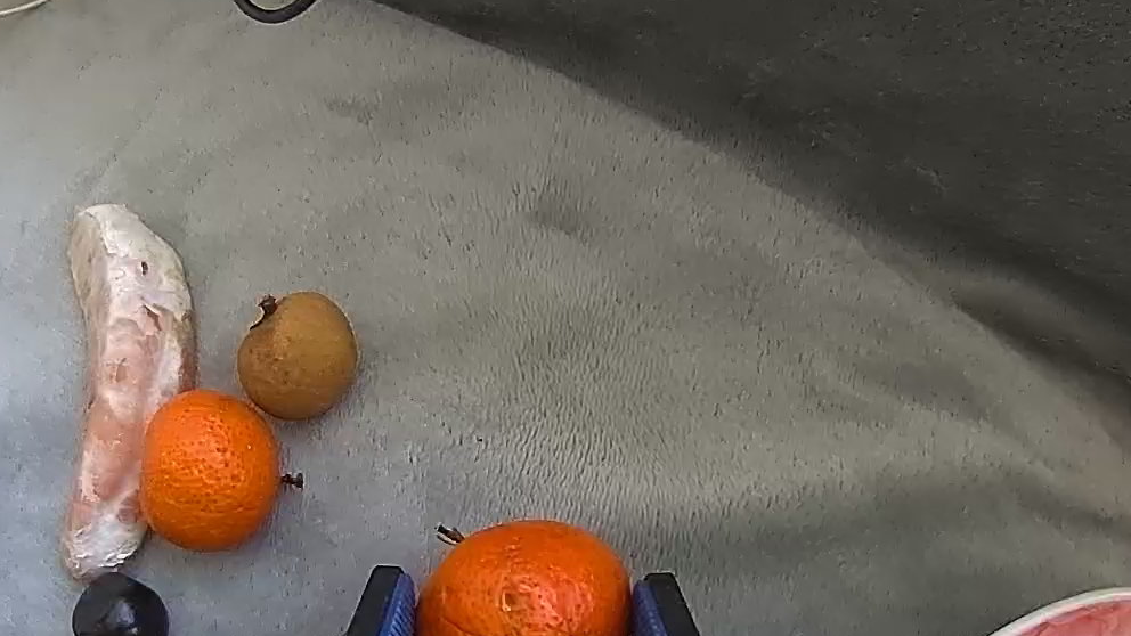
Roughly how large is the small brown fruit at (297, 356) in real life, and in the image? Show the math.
Real span ≈ 2.9 cm
Edge pixels: (297, 293), (297, 420)
Span in pixels = 420 - 293 = 127 px
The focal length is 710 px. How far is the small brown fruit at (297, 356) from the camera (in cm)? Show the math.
Distance from the camera = focal length × real span / span in pixels = 710 × 2.9 / 127 = 16.2 cm
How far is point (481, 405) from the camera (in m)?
0.160
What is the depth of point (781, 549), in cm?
14.1
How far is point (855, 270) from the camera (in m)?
0.157
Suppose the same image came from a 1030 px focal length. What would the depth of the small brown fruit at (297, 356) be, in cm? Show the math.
Distance from the camera = focal length × real span / span in pixels = 1030 × 2.9 / 127 = 23.5 cm
